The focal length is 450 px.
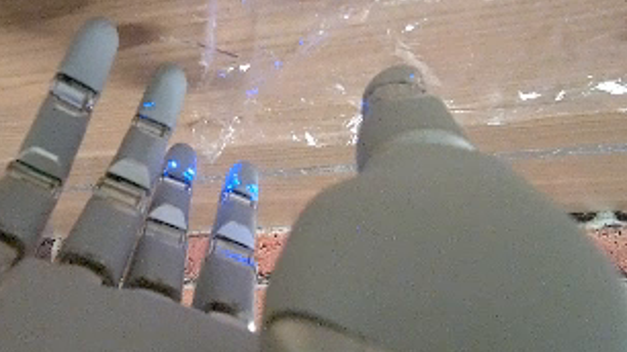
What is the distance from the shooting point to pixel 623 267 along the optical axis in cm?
65.7

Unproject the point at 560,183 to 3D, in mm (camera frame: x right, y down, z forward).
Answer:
(219, 7, 500)

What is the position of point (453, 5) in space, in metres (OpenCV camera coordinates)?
(0.049, -0.059, 0.191)

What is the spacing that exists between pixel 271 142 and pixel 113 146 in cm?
10.8

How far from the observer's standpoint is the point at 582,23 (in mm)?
218

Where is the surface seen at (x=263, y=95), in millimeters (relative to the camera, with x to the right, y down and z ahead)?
(-26, -37, 228)

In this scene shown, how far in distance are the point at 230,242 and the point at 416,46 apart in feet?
0.416

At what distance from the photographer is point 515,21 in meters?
0.209

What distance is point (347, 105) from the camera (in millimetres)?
259

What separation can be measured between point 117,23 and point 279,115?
0.363 ft

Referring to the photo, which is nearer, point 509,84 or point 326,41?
point 326,41

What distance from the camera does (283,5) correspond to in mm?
173

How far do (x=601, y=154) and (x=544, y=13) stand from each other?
24.1 centimetres

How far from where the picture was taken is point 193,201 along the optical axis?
467 mm

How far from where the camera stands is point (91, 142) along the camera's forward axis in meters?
0.276

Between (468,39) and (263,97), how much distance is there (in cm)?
9.0

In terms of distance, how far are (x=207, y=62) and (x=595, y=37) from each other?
0.540 ft

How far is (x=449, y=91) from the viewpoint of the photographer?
0.873 feet

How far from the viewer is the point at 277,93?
0.228m
